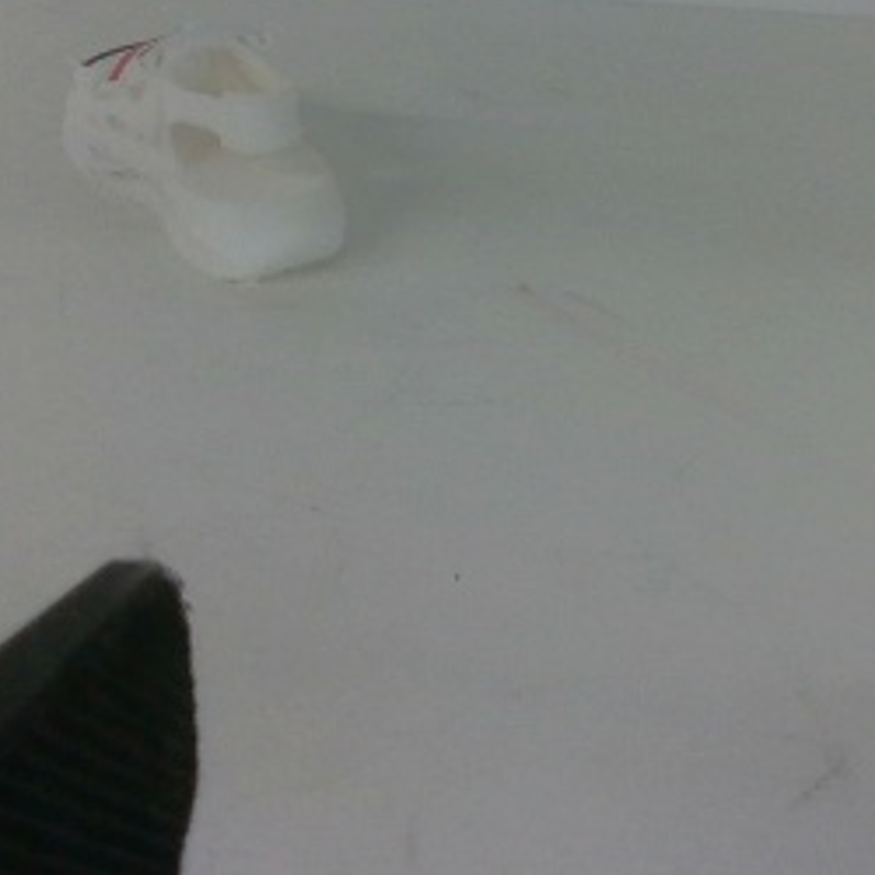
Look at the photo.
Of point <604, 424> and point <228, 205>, point <228, 205> is higher.
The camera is 0.242 m above the work surface.
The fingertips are 0.154 m off the work surface.
